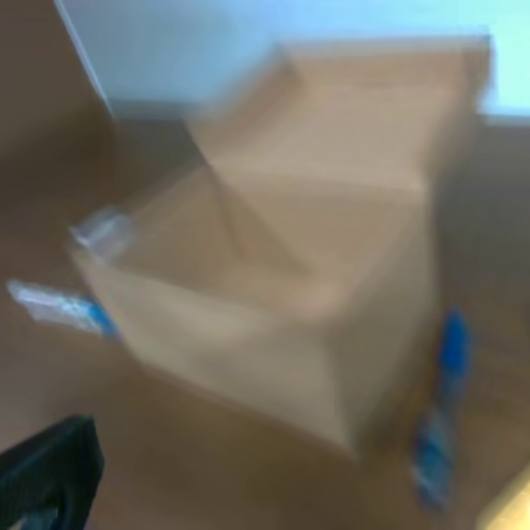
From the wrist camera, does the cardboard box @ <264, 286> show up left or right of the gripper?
Easy: left.
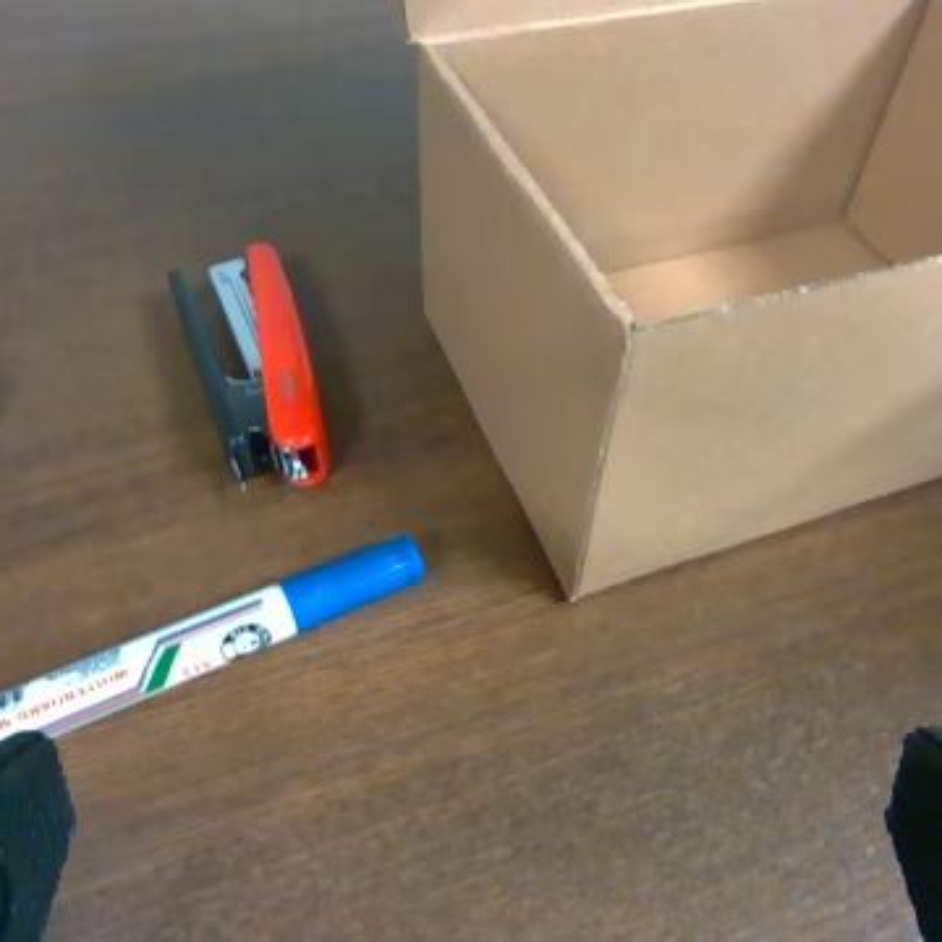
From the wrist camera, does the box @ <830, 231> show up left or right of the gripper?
Easy: right.
